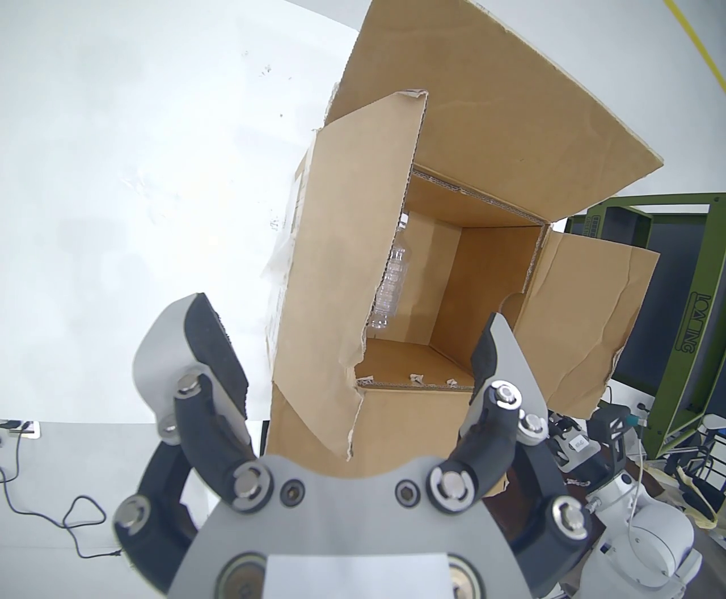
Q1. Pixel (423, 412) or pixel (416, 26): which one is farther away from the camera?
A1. Pixel (423, 412).

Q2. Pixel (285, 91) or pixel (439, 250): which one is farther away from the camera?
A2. Pixel (439, 250).

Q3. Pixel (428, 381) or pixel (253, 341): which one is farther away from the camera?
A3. Pixel (253, 341).

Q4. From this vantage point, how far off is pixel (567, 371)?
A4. Approx. 14.1 in.

